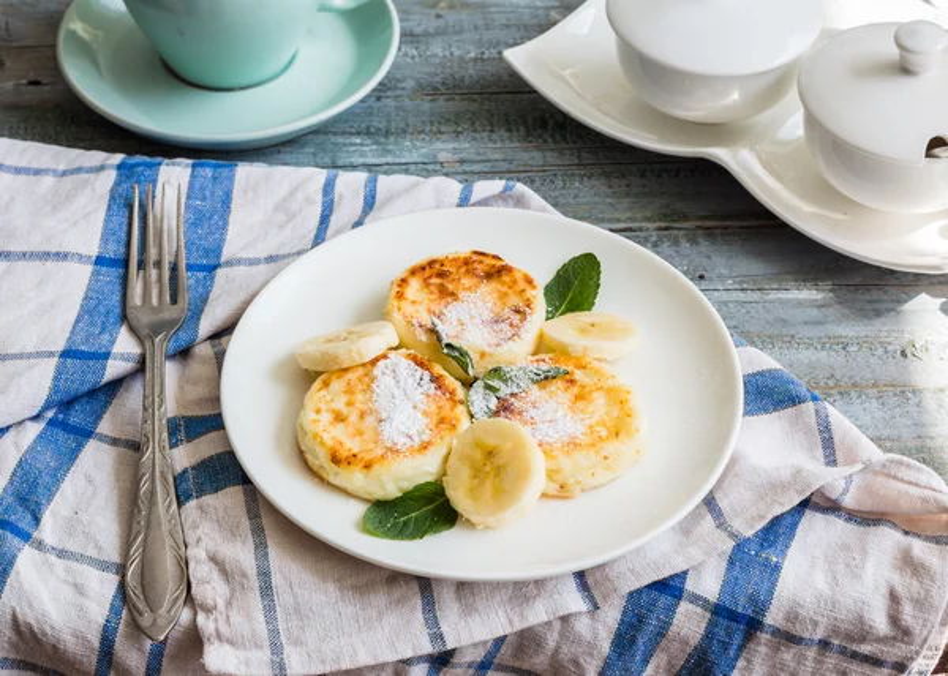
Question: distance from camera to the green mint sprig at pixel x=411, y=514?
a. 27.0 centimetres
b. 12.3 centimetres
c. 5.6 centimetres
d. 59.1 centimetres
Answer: d

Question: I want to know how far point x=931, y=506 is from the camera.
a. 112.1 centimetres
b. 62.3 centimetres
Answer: b

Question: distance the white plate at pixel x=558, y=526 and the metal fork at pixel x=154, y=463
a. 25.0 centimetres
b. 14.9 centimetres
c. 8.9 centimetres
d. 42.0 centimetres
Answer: b

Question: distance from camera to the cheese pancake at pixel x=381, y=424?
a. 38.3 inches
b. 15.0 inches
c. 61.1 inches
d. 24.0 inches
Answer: d

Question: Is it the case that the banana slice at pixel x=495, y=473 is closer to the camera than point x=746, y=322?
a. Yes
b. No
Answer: a

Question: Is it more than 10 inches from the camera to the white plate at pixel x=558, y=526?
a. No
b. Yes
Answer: b

